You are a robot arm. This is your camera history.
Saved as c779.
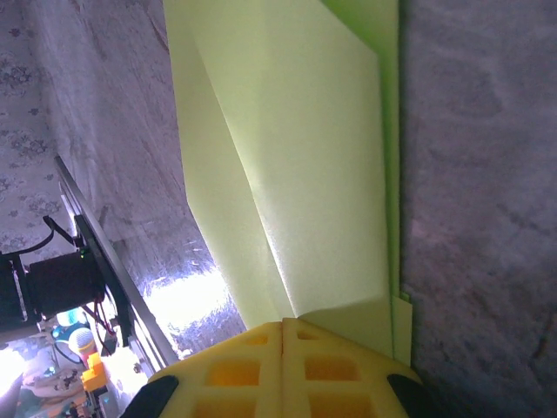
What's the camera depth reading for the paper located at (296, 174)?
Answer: 7.8 cm
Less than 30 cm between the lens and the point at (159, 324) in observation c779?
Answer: yep
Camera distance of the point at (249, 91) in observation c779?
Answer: 8.5 cm
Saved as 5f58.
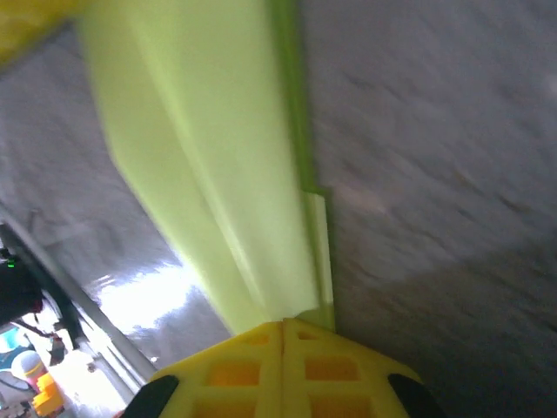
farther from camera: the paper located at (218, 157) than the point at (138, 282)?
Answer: nope
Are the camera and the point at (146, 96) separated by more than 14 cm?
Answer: nope
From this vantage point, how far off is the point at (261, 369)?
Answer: 6.7 cm
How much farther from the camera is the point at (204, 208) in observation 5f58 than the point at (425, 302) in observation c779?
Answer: 4.2 cm
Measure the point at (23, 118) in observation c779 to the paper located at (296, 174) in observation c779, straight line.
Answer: 62.9 cm
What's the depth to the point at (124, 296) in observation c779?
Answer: 32.9 cm
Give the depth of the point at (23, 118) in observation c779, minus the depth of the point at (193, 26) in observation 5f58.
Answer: 45.7 cm
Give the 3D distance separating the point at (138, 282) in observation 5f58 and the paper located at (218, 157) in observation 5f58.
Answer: 10.3 cm
